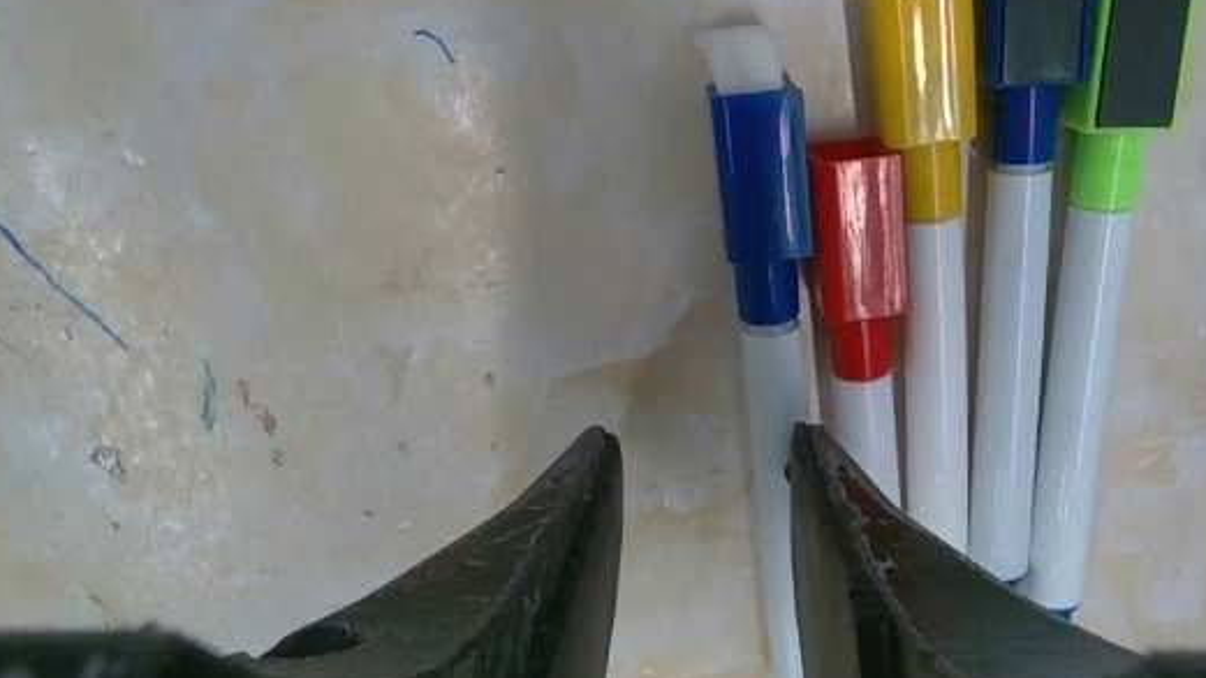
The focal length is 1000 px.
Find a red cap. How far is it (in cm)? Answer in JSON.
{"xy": [857, 165], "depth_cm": 13.4}
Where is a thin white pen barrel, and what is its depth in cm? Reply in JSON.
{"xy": [1096, 227], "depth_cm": 14.2}
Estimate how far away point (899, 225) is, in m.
0.137
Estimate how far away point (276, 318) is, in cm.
14.8
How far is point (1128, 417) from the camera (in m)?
0.164
